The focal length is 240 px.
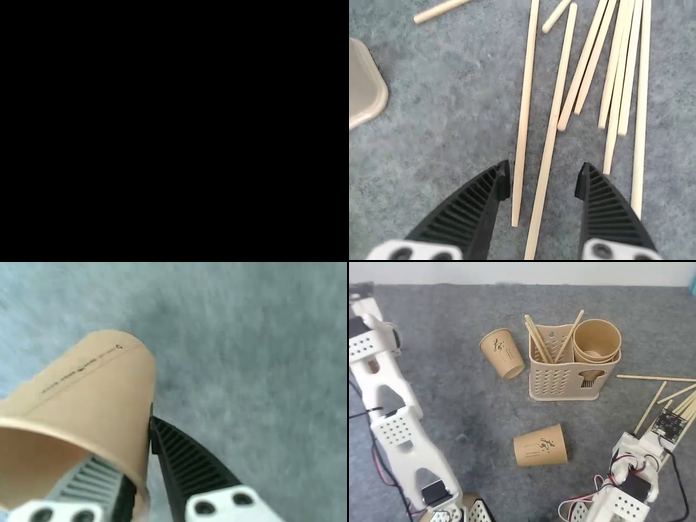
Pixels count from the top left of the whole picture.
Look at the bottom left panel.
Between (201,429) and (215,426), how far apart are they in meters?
0.01

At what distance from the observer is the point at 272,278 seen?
0.19 metres

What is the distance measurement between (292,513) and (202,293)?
197 mm

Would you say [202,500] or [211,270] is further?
[211,270]

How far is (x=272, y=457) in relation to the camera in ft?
0.68

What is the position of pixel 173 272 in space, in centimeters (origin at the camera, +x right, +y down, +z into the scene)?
(0.0, -9.3, 19.0)

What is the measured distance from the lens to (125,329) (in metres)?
0.19

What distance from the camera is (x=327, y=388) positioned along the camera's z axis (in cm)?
20.2

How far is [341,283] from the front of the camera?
19.2cm

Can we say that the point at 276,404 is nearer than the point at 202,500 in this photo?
No

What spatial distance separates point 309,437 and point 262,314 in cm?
11.0

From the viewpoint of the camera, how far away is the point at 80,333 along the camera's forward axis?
0.20 m

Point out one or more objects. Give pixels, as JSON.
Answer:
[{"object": "tan paper cup", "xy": [93, 403]}]

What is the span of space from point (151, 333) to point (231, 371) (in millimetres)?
71

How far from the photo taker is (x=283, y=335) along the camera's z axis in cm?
19.7

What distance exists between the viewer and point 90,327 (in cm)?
19.4

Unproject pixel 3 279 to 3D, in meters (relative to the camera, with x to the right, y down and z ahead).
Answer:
(-0.134, -0.090, 0.192)
